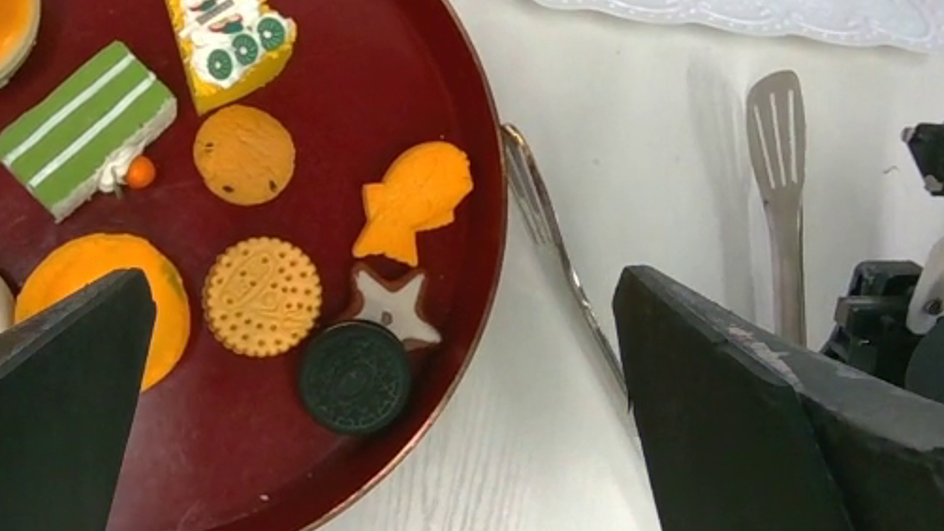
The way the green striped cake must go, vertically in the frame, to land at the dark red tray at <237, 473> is down.
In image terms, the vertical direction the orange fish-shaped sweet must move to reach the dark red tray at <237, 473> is down.
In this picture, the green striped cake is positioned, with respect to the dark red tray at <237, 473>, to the left.
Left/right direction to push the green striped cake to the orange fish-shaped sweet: right.
